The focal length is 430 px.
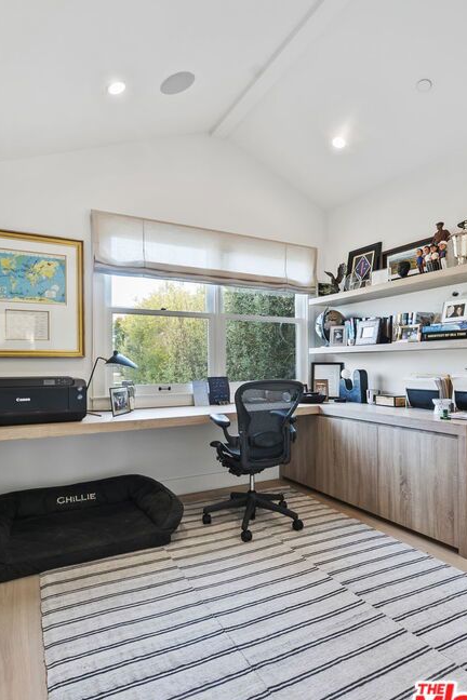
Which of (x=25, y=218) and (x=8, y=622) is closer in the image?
(x=8, y=622)

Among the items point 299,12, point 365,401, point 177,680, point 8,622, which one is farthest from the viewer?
point 365,401

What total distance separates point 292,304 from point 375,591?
8.64 ft

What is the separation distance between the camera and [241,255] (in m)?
3.76

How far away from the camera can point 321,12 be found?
2289mm

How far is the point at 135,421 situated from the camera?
105 inches

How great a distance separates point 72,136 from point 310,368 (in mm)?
2721

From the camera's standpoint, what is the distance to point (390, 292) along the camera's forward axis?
3.37 meters

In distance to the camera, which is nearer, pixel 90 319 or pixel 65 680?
pixel 65 680

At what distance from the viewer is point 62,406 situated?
2546 mm

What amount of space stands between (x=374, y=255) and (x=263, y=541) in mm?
2433

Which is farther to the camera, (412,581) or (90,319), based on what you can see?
(90,319)

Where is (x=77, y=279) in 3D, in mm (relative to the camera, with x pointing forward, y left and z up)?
(3134, 1130, 512)

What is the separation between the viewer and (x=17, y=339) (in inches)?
115

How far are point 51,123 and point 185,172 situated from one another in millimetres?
1188

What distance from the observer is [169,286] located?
3536mm

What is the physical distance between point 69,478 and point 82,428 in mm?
805

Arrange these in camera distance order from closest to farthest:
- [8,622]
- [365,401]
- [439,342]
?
1. [8,622]
2. [439,342]
3. [365,401]

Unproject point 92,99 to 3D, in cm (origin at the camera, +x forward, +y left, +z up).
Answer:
(250, 81, 144)

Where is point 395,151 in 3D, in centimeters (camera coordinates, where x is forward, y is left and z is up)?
(322, -121, 148)

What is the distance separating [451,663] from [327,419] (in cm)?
192

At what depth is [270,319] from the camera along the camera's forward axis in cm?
399

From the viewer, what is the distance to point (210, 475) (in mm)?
3628
